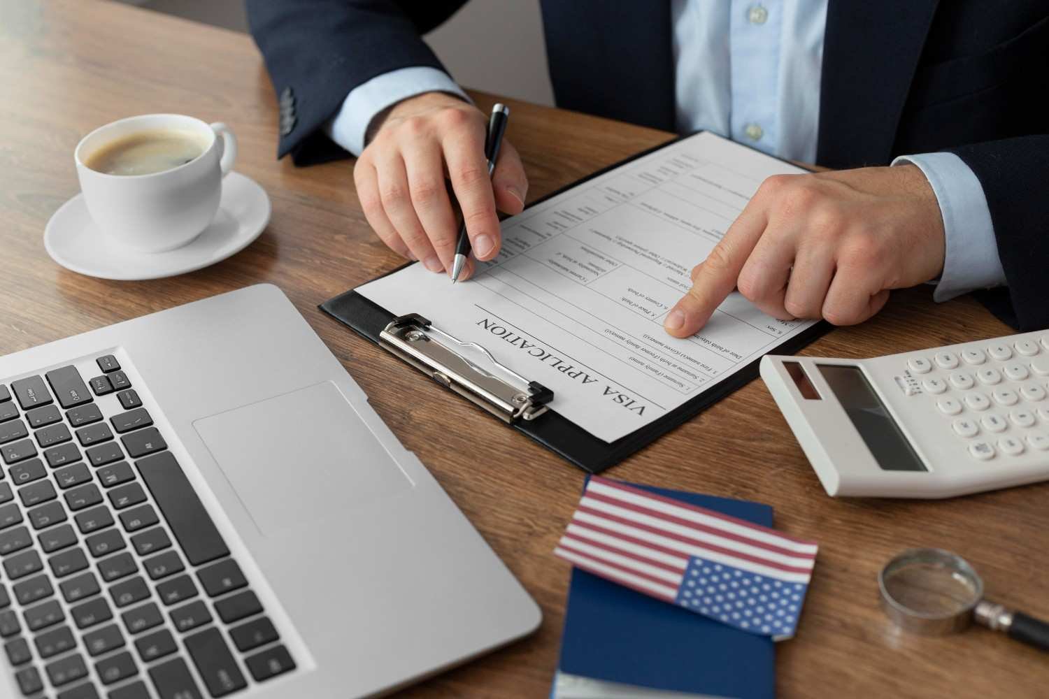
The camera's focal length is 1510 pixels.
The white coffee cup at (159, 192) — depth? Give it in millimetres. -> The white coffee cup at (159, 192) sits about 917 millimetres away.
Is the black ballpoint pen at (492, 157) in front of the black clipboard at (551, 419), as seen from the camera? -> No
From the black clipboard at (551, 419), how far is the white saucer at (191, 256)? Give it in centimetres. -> Best guess: 27.4 centimetres.
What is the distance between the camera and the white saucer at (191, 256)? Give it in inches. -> It's 37.3 inches away.
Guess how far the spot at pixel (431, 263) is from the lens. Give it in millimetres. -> Close to 939 millimetres.
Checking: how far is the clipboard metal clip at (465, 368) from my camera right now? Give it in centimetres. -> 84.8 centimetres or so.
